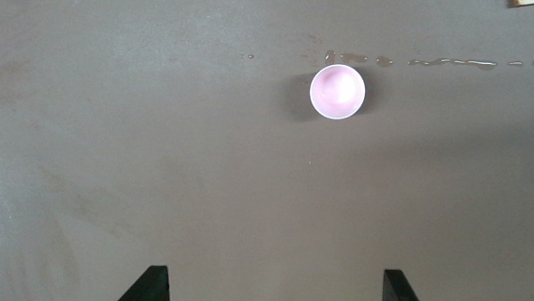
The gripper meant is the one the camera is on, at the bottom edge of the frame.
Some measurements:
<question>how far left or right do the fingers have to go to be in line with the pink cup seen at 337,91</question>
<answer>Around 7.0 cm right.</answer>
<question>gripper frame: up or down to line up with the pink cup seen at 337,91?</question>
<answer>Go up.</answer>
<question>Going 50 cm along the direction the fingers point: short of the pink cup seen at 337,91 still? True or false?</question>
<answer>False.</answer>
